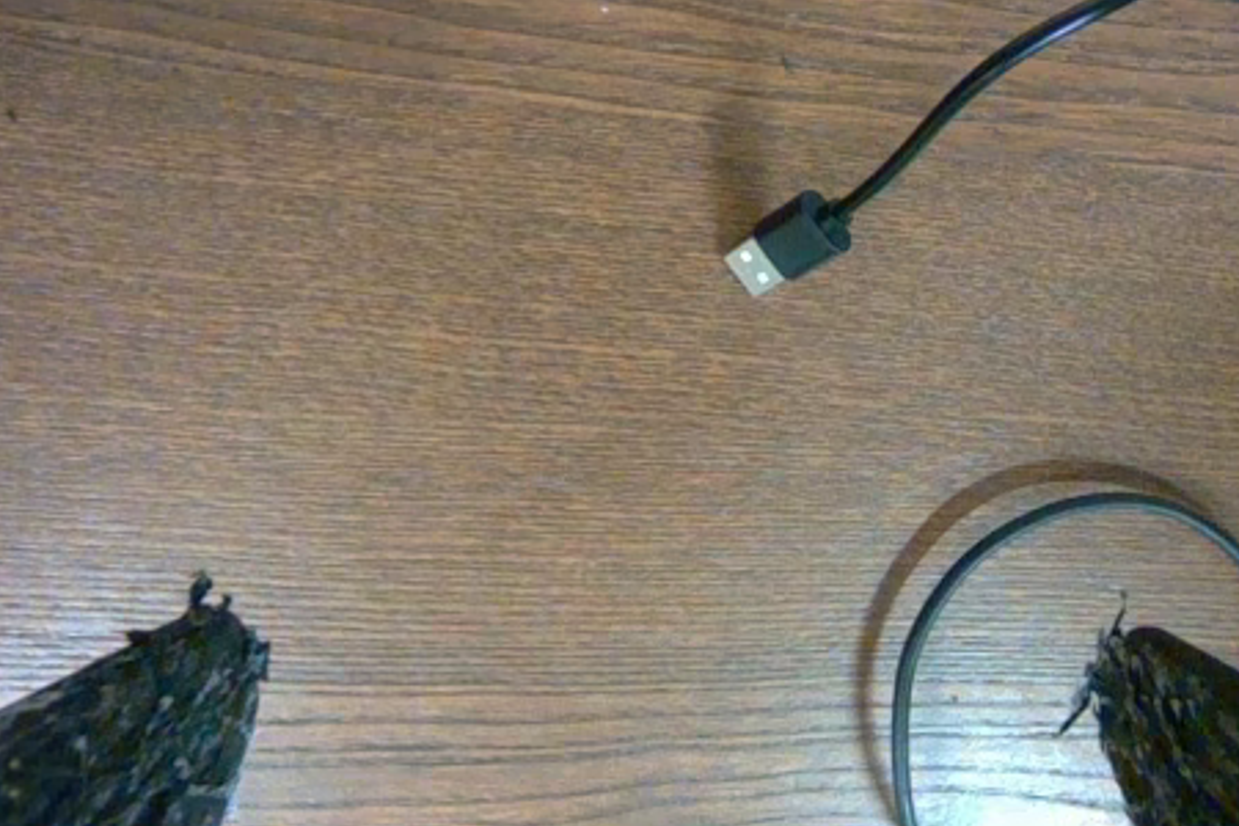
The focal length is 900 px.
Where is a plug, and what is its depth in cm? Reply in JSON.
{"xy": [797, 238], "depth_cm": 18.5}
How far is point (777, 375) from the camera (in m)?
0.207
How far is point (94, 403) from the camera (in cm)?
19.6
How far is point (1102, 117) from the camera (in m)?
0.205
